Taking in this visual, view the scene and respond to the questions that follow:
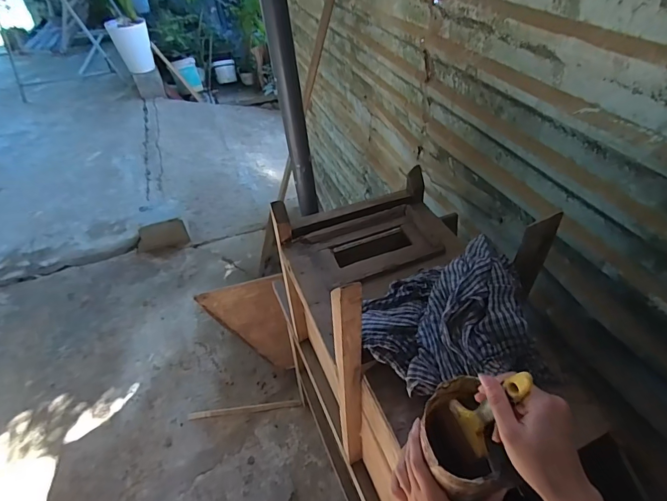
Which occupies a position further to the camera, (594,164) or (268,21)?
(268,21)

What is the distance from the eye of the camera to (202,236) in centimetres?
254.4

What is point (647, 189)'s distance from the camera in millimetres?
551

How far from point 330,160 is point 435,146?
1.249 m

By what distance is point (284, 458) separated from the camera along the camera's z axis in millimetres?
1449

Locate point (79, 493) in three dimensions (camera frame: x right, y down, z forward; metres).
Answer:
(-0.893, 0.858, 1.454)

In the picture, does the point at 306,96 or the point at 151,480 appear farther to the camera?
the point at 306,96

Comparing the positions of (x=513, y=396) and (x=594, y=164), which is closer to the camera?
(x=513, y=396)

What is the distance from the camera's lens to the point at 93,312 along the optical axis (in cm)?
212.4

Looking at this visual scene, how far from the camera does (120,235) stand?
8.288 ft

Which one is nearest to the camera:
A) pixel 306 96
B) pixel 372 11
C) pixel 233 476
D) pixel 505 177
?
pixel 505 177

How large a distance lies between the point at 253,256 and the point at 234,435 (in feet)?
3.520

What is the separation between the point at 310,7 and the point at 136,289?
173.2 cm

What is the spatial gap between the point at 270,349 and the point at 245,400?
0.319 m

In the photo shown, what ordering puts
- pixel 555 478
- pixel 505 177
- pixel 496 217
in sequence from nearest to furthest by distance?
pixel 555 478 → pixel 505 177 → pixel 496 217

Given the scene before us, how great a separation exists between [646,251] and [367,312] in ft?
1.469

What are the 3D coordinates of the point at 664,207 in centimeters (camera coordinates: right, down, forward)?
(47.7, -6.2, 53.4)

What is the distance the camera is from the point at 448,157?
1.022m

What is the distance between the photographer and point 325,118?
213.8cm

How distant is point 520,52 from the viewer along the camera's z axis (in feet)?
2.357

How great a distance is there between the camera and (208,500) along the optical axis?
1391 mm

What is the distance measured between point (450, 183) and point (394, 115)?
38.8 centimetres

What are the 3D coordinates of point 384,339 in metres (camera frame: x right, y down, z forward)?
(0.078, 0.133, 0.583)
